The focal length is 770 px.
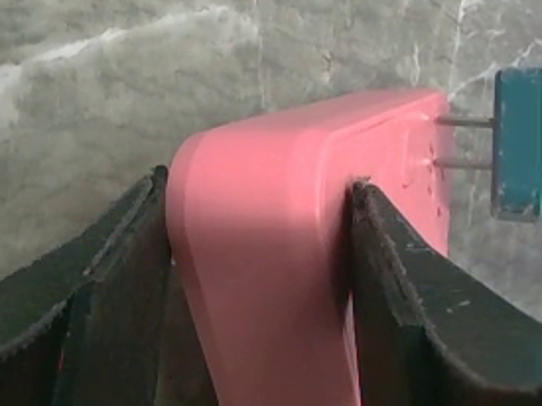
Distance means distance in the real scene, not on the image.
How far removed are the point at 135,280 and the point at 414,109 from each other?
0.111m

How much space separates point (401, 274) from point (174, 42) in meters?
0.129

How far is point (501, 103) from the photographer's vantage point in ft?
0.690

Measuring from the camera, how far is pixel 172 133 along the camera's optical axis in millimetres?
203

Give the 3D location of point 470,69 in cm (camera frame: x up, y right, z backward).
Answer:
(5.8, 8.7, -32.9)

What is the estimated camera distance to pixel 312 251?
13.5 cm

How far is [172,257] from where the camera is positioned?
0.142 metres

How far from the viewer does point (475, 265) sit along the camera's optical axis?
0.305 meters

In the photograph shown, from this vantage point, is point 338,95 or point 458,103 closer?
point 338,95

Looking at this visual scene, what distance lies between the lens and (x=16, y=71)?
173mm

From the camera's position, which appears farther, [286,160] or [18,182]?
[18,182]

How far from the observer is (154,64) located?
0.202m

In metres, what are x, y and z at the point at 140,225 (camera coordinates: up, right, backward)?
(-0.003, -0.020, -0.119)

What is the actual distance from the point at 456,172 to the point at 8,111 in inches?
7.43

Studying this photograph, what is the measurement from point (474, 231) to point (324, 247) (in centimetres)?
18.7

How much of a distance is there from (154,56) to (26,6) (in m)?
0.037

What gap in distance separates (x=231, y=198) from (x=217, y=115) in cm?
8.7

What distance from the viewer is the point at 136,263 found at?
11.3 centimetres

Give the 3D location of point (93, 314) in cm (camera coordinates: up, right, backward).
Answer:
(-1.2, -2.0, -9.0)

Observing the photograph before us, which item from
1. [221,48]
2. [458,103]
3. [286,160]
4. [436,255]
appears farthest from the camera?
[458,103]

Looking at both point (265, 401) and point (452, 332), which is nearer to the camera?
point (452, 332)

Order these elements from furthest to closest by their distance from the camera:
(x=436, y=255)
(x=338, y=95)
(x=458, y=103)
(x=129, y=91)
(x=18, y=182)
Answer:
1. (x=458, y=103)
2. (x=338, y=95)
3. (x=129, y=91)
4. (x=18, y=182)
5. (x=436, y=255)

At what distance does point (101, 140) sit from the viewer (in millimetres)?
186
